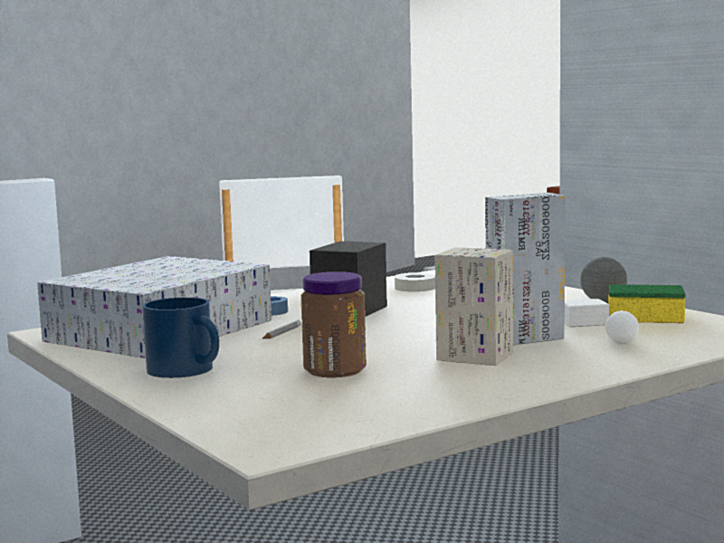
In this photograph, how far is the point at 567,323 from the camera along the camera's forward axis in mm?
1368

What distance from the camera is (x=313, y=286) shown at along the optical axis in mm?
1138

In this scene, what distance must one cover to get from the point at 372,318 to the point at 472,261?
12.33 inches

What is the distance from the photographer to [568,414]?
3.478ft

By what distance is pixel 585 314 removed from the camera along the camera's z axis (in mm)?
1363

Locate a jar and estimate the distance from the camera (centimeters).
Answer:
(333,324), 113.5 centimeters

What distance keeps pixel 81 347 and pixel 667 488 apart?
1093 mm

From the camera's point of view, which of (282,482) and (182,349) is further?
(182,349)

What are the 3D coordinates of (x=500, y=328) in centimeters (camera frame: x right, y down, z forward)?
(15.9, 6.6, 119.0)

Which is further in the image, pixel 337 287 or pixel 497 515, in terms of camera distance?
pixel 497 515

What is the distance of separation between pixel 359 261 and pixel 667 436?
75.1cm

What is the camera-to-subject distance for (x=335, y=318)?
1134 mm

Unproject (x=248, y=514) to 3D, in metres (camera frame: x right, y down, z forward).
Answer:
(-0.311, 0.665, 2.845)

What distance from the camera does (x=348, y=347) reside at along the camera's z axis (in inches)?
45.04

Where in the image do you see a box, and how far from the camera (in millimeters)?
(474, 305), 1180 millimeters

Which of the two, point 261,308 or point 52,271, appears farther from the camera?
point 52,271

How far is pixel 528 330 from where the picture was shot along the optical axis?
128.0cm

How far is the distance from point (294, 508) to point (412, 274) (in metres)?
1.39

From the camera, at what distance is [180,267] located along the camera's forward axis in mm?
1440
